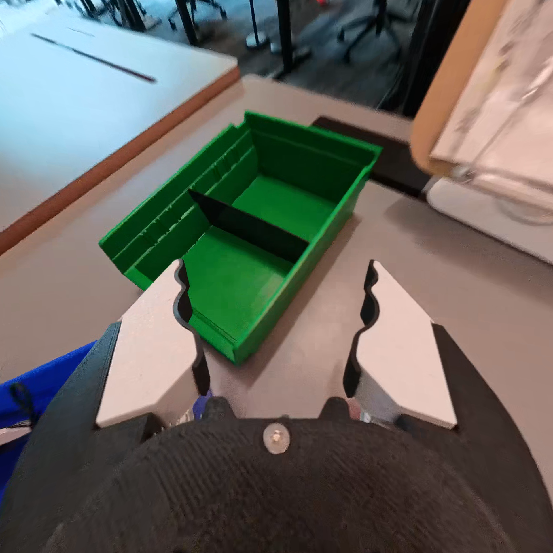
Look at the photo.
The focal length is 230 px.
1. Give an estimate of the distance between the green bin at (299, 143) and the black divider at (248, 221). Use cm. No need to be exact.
14 centimetres
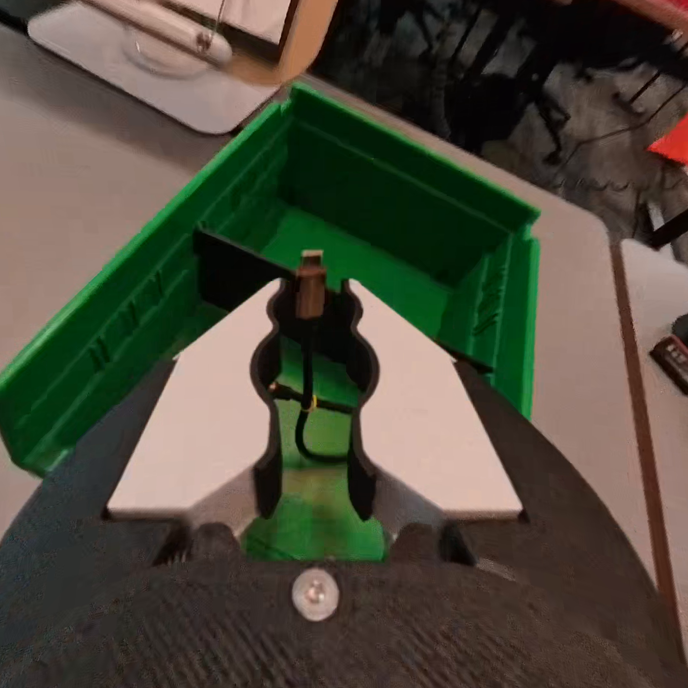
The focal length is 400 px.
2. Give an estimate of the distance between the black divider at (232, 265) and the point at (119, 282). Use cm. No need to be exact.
7 centimetres
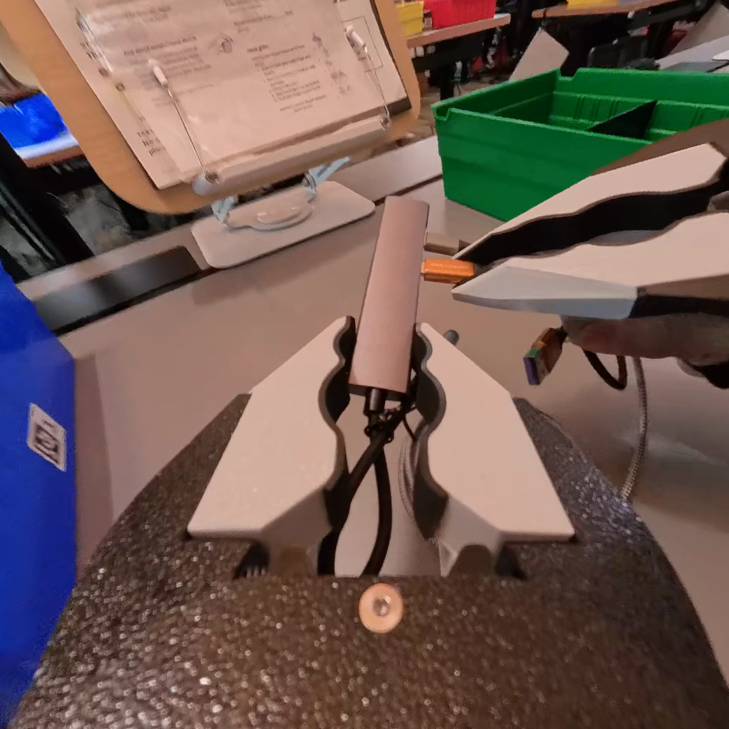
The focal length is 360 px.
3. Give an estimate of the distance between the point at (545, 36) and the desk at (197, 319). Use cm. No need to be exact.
356 centimetres
